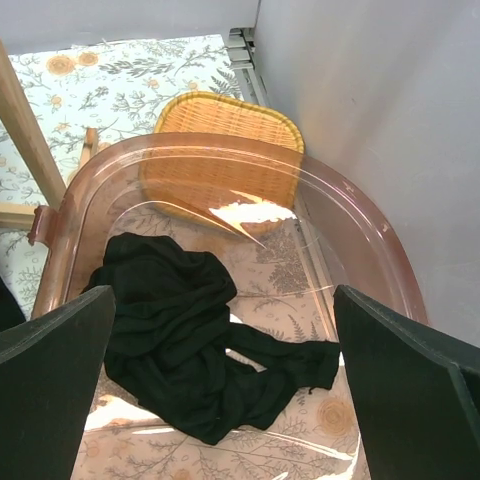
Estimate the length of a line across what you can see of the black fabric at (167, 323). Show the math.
True span ≈ 23.8 cm
Endpoints: (95, 271), (284, 407)
Span in pixels = √((284 - 95)² + (407 - 271)²) = 233 px
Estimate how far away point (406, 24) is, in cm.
31.8
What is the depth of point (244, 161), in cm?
42.5
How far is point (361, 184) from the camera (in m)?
0.421
